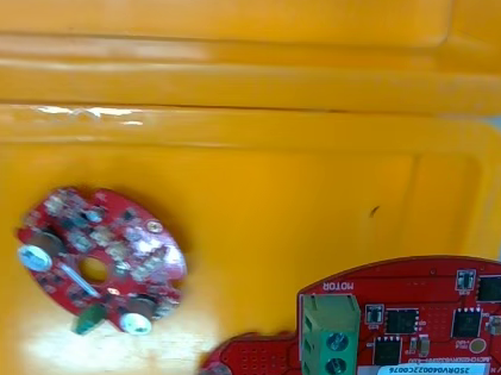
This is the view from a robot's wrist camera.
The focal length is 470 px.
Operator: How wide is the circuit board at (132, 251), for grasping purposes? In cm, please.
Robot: 8.9 centimetres.
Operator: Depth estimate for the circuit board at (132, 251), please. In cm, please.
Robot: 25.3 centimetres.
